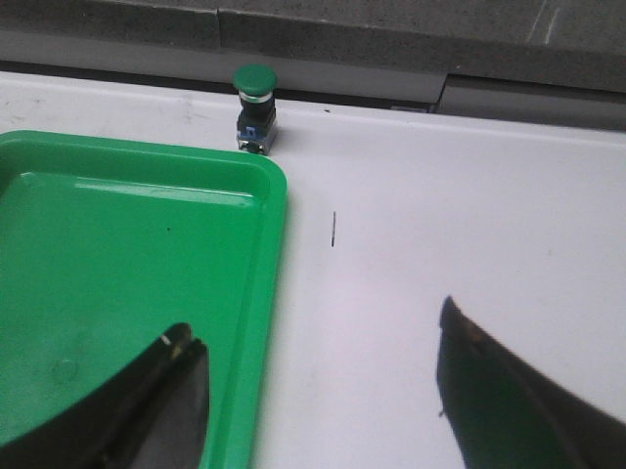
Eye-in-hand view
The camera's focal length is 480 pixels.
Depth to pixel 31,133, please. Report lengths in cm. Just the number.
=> 41.6
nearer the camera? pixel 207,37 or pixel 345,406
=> pixel 345,406
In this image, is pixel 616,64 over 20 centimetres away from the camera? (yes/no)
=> Yes.
